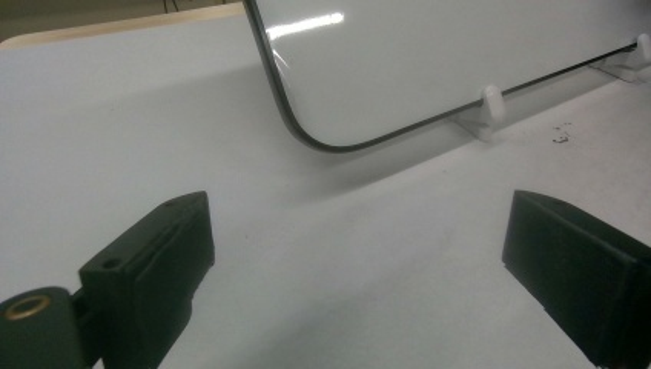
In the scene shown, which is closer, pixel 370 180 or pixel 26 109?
pixel 370 180

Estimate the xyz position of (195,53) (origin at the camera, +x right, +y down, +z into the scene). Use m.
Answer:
(-0.121, -0.123, 0.310)

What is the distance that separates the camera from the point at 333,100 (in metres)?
0.17

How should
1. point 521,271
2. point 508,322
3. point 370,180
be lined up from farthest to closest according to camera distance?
point 370,180, point 508,322, point 521,271

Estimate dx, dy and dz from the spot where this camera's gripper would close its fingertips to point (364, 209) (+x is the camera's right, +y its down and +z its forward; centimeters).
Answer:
(1.3, 0.7, 7.7)

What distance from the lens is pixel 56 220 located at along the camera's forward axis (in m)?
0.18

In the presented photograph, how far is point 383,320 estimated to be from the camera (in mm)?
150

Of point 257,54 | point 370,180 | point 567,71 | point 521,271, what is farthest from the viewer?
point 257,54

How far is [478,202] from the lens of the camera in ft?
0.64

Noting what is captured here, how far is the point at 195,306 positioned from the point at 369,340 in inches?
3.15

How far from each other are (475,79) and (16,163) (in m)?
0.30

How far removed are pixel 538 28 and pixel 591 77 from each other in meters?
0.10

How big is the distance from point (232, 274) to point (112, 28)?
0.38 m

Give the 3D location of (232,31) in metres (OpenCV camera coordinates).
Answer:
(-0.095, -0.157, 0.340)

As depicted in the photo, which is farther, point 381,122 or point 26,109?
point 26,109

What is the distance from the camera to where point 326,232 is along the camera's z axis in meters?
0.18

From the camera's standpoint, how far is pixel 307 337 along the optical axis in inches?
5.70

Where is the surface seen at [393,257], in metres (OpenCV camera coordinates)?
(0.035, 0.037, 0.171)

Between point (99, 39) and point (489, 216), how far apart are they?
379mm

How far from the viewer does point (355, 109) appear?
176mm

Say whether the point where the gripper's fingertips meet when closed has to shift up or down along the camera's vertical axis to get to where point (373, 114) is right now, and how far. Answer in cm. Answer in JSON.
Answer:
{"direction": "up", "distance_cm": 4.5}

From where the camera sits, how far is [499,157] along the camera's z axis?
0.22 meters

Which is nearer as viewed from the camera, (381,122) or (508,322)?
(508,322)

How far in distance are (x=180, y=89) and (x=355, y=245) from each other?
196mm

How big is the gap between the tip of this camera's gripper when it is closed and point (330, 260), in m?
0.06

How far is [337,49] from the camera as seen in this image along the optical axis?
171mm

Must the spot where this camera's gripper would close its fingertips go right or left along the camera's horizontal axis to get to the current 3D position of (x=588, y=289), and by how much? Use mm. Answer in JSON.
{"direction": "right", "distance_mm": 45}
